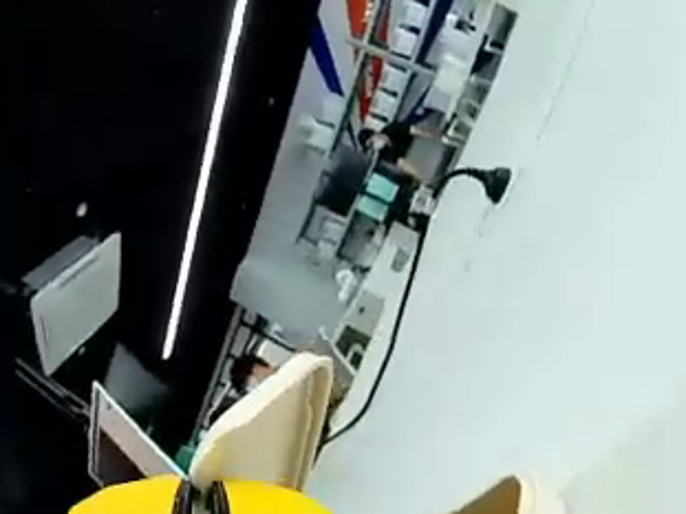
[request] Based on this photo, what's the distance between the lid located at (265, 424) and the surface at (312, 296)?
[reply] It comes to 556.7 cm.
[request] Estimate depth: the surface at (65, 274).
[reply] Around 271.8 cm.
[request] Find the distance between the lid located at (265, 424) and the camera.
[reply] Maybe 12.6 cm.
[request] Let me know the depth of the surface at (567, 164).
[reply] 28.1 cm or so.
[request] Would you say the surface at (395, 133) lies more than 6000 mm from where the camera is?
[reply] no
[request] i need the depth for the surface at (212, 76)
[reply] I'd estimate 357.8 cm.
